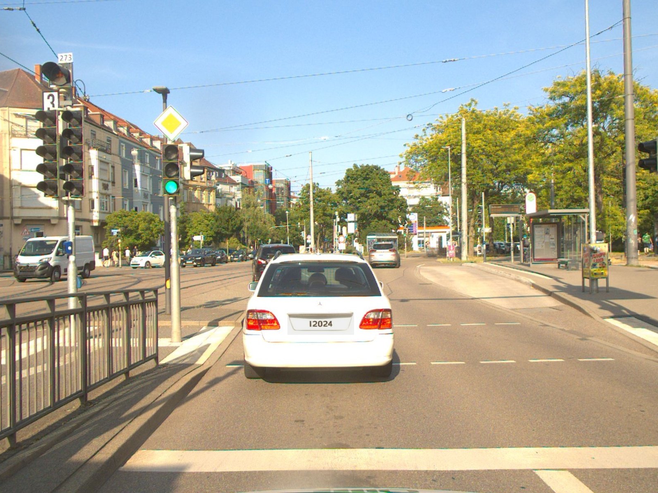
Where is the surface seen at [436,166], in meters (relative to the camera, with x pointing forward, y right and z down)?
(57.35, 9.35, -6.59)

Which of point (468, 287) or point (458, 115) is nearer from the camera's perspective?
point (468, 287)

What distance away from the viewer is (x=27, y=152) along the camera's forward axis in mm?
61559

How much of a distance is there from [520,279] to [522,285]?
7.60ft

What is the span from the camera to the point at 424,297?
19846mm

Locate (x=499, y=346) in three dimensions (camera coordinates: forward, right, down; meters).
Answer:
(10.38, 2.67, 1.49)

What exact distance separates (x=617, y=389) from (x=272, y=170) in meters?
31.2

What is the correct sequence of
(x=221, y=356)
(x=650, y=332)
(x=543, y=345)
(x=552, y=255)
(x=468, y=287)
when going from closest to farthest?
1. (x=221, y=356)
2. (x=543, y=345)
3. (x=650, y=332)
4. (x=468, y=287)
5. (x=552, y=255)

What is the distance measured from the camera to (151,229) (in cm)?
6915

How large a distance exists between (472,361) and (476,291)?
12069mm

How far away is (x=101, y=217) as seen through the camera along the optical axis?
69799 millimetres

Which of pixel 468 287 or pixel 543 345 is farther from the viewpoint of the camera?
pixel 468 287

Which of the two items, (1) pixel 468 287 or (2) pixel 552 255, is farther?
(2) pixel 552 255

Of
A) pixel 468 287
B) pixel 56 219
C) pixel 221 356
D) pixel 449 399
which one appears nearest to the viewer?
pixel 449 399

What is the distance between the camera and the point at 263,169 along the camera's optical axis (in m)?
42.6

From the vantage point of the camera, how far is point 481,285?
2333cm

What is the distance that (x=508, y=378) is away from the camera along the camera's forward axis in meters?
7.88

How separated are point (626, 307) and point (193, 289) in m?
15.2

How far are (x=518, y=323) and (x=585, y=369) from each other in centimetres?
498

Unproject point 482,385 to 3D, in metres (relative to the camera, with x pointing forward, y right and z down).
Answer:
(7.55, 1.75, 1.51)

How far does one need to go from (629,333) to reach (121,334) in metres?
8.47

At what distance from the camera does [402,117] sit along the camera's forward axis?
42.0m

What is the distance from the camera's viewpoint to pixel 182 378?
24.9ft
